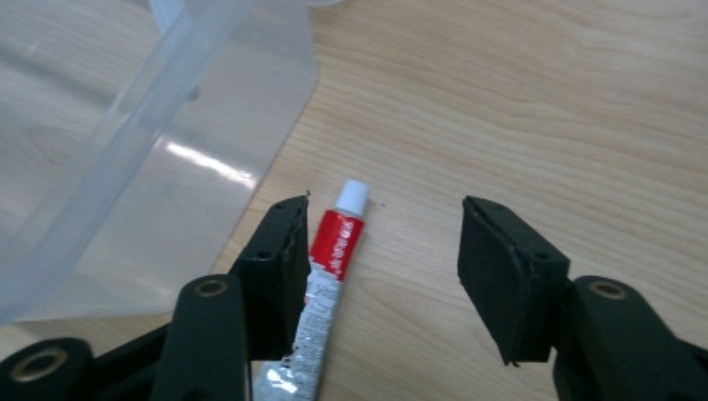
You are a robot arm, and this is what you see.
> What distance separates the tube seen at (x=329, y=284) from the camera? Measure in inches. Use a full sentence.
In camera coordinates, the tube seen at (x=329, y=284) has a depth of 6.4 in.
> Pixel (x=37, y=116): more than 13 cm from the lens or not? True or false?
true
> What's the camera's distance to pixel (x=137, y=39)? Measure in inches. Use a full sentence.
From the viewpoint of this photo, pixel (x=137, y=39) is 9.2 in away.
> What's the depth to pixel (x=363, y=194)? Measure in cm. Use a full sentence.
The estimated depth of pixel (x=363, y=194) from the camera is 18.2 cm.
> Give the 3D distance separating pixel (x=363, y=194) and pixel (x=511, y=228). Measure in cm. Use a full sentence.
The estimated distance from pixel (x=511, y=228) to pixel (x=363, y=194) is 10.5 cm.
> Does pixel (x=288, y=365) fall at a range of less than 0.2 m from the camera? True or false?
true
